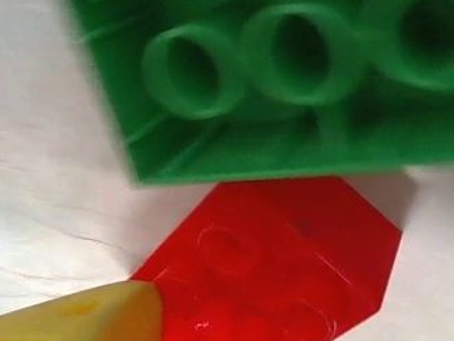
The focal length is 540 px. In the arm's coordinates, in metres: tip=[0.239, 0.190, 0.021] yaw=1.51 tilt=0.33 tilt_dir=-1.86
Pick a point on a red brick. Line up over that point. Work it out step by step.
Red brick: pixel (271, 283)
Where the gripper would land: (314, 302)
Offset right in the picture ≈ -0.007 m
Offset up in the picture ≈ 0.006 m
Picture right, in the arm's axes = (cos(yaw), sin(yaw)) = (cos(1.51), sin(1.51)) = (0.061, 0.998)
Picture up, in the arm's axes = (-sin(yaw), cos(yaw)) = (-0.998, 0.061)
Move = offset right × picture right + offset up × picture up = -0.007 × (0.061, 0.998) + 0.006 × (-0.998, 0.061) = (-0.006, -0.007) m
Goal = tip + move = (0.239, 0.190) + (-0.006, -0.007) = (0.233, 0.183) m
Distance to move = √((-0.006)² + (-0.007)²) = 0.009 m
Lined up before moving (within 0.02 m)? 0.009 < 0.02, so yes
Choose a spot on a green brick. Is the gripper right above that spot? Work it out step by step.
Green brick: pixel (340, 71)
Where the gripper would land: (314, 302)
Offset right in the picture ≈ 0.005 m
Offset up in the picture ≈ 0.044 m
Picture right, in the arm's axes = (cos(yaw), sin(yaw)) = (cos(1.51), sin(1.51)) = (0.061, 0.998)
Picture up, in the arm's axes = (-sin(yaw), cos(yaw)) = (-0.998, 0.061)
Move = offset right × picture right + offset up × picture up = 0.005 × (0.061, 0.998) + 0.044 × (-0.998, 0.061) = (-0.044, 0.008) m
Goal = tip + move = (0.239, 0.190) + (-0.044, 0.008) = (0.195, 0.198) m
Distance to move = √((-0.044)² + 0.008²) = 0.045 m
Lined up (within 0.02 m)? 0.045 ≥ 0.02, so no
